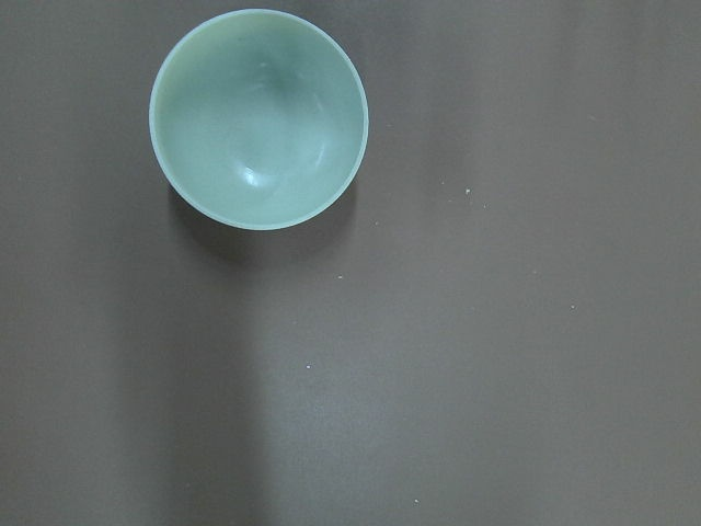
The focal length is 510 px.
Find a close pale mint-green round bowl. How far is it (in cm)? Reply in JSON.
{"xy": [259, 106], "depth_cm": 36.5}
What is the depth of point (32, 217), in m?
0.363
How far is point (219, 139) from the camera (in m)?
0.362
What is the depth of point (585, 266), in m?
0.392
